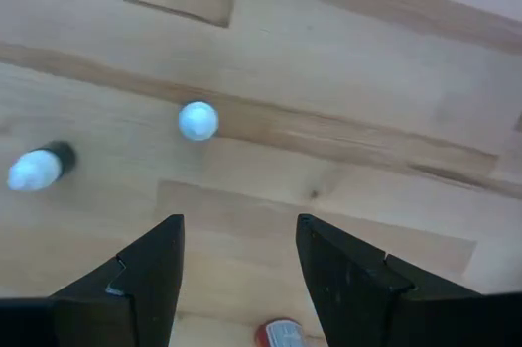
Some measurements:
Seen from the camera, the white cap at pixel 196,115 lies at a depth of 14.3 centimeters.
